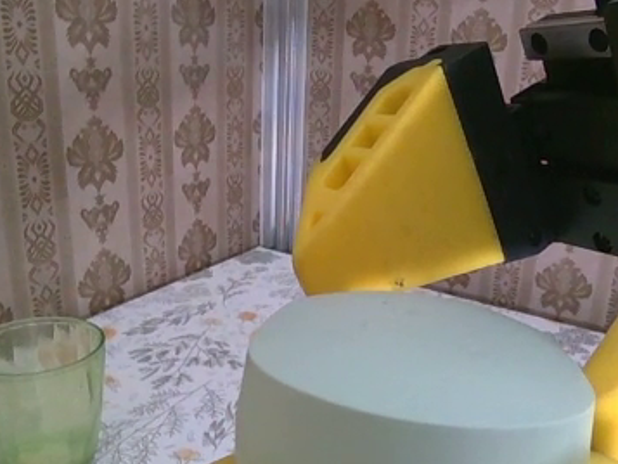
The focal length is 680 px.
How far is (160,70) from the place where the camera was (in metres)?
0.750

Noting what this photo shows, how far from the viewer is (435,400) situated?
0.060m

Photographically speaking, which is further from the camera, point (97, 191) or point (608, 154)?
point (97, 191)

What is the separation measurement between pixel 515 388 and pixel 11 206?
0.638 m

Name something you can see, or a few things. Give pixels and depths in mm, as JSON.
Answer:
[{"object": "case", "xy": [416, 463], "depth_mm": 57}]

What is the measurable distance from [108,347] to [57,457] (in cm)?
20.3

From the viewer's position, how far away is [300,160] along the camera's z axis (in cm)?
92.9

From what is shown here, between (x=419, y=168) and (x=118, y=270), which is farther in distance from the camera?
(x=118, y=270)

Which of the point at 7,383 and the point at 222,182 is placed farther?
the point at 222,182

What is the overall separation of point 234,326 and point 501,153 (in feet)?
1.812

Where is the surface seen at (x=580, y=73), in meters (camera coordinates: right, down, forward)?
(0.071, -0.042, 0.169)

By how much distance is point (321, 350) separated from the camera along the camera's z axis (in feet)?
0.231

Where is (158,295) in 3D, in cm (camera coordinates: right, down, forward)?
(-16.4, 7.0, 77.2)

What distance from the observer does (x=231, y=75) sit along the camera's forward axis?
33.37 inches

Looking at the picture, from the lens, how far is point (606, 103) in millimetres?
155

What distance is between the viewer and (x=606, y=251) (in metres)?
0.173

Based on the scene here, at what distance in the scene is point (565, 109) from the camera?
0.168 meters

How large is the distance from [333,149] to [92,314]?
2.015 ft
